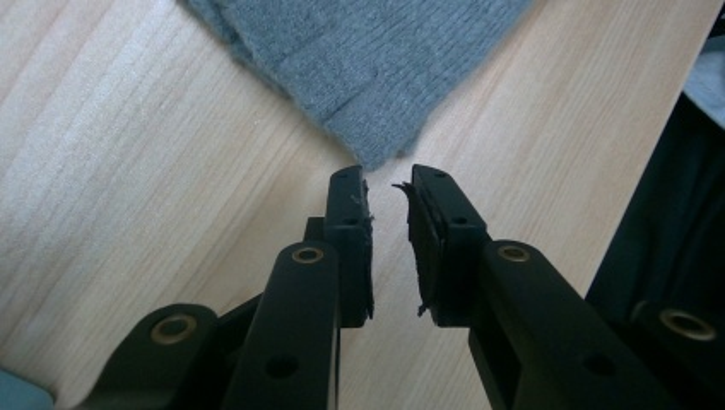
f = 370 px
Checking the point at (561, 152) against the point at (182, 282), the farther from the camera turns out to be the point at (561, 152).
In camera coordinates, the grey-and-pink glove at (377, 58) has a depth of 13 centimeters.
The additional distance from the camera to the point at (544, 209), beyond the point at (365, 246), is 7 centimeters.
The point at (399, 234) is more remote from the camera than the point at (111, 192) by 2 centimeters.
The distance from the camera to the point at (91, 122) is 11 centimeters.
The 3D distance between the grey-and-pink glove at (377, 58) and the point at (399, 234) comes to 6 centimeters.
